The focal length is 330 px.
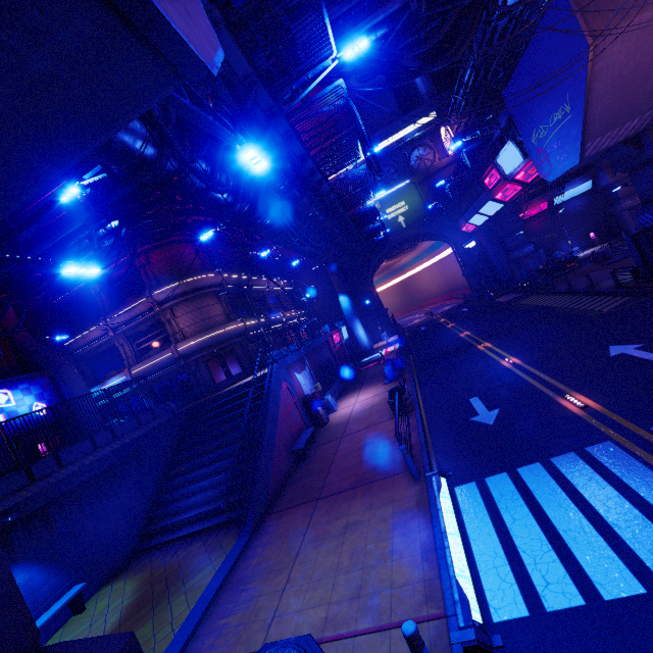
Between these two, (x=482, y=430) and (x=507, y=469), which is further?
(x=482, y=430)

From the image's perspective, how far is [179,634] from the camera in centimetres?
784

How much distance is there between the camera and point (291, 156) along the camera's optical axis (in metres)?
13.1

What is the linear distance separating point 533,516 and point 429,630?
3.22 meters

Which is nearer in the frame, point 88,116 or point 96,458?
point 88,116

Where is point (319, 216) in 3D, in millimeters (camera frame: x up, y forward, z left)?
(6257, 18625, 378)

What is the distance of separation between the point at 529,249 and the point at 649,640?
43.8 meters

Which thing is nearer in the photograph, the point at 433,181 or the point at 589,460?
the point at 589,460

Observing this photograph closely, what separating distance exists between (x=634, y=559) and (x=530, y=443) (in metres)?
4.21

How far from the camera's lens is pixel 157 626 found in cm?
848

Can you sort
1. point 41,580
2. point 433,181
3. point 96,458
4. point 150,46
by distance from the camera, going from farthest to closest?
point 433,181
point 96,458
point 41,580
point 150,46

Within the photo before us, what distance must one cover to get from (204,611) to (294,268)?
42.2 meters

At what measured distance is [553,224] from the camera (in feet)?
139

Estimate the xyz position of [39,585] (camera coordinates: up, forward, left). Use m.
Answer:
(-8.36, 10.55, 9.28)

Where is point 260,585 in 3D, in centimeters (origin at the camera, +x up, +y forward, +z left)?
(-666, 841, 169)

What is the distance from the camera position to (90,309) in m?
28.2

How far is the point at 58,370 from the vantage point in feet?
65.4

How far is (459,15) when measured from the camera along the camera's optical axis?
157ft

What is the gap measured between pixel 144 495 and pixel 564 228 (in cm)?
5181

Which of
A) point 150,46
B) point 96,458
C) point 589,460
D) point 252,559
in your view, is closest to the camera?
point 150,46

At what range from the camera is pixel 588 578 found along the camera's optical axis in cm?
532

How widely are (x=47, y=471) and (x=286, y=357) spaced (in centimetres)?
1165

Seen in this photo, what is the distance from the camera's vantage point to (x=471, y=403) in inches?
539
